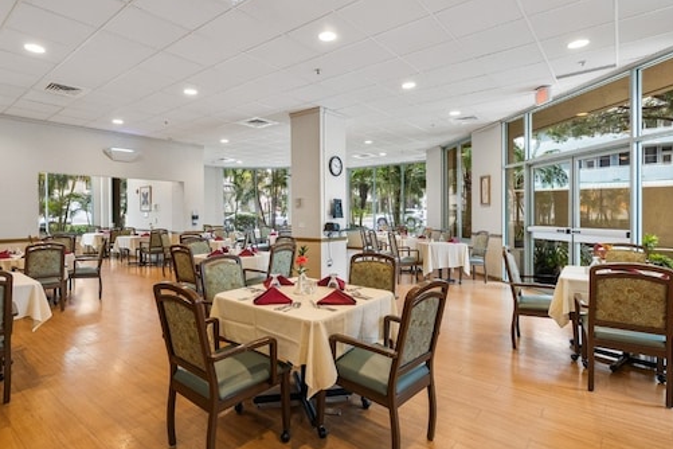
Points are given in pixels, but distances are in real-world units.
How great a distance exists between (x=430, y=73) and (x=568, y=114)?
2.95m

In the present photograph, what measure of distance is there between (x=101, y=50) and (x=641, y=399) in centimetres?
580

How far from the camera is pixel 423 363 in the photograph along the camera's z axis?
2458 millimetres

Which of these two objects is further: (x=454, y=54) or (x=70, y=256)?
(x=70, y=256)

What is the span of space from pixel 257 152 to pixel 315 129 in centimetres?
482

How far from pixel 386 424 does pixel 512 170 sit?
22.1ft

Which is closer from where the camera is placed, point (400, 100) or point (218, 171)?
point (400, 100)

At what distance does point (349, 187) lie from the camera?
14.8 m

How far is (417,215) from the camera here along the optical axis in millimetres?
13270

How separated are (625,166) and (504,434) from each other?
4.57 metres

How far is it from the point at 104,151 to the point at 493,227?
847 centimetres

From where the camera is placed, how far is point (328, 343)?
2351mm

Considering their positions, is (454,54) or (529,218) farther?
(529,218)

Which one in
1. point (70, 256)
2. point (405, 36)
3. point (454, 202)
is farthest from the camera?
point (454, 202)

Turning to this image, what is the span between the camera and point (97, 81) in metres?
4.79

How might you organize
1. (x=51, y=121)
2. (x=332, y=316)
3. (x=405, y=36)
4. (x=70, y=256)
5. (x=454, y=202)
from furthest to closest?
(x=454, y=202)
(x=51, y=121)
(x=70, y=256)
(x=405, y=36)
(x=332, y=316)

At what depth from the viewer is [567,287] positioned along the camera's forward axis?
377 cm

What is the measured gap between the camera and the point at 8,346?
2.66m

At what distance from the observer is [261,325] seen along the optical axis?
2611mm

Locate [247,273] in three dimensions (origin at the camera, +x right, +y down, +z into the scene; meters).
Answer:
(-1.34, 0.73, 5.65)

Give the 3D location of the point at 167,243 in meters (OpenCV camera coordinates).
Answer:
(-4.16, 0.47, 9.03)

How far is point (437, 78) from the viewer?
523cm

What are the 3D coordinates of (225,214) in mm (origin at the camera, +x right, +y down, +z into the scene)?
(-4556, -421, 15126)
